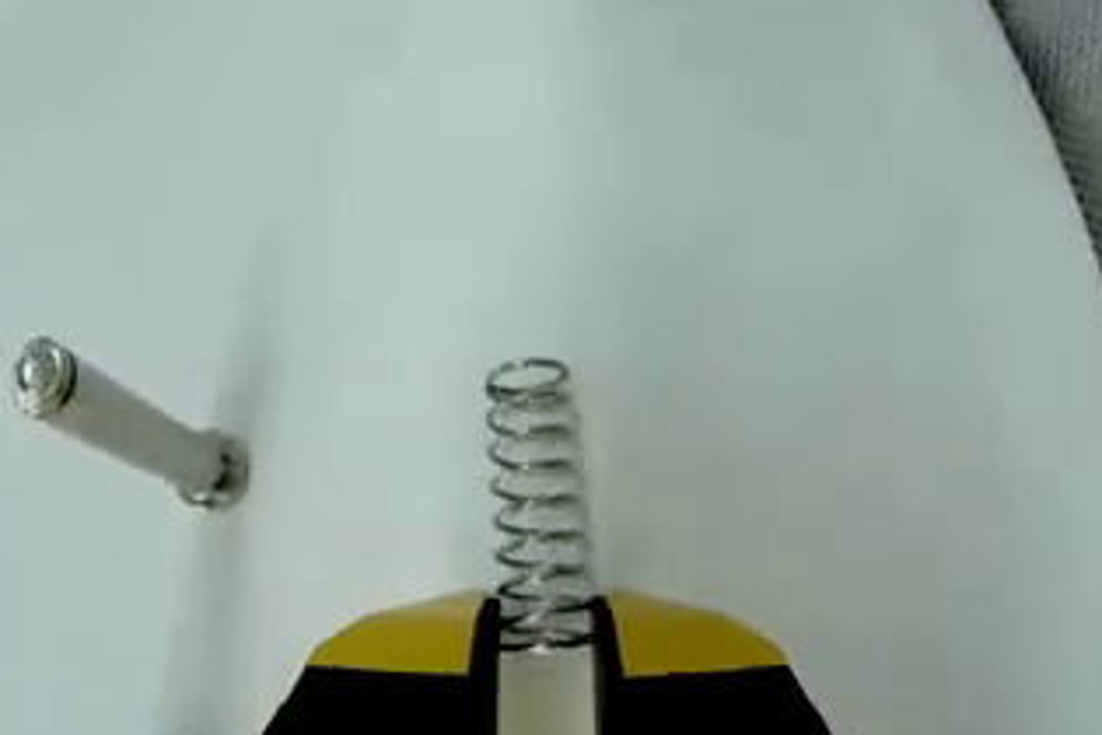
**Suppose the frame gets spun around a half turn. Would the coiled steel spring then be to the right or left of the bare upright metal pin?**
left

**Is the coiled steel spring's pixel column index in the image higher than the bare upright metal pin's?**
yes

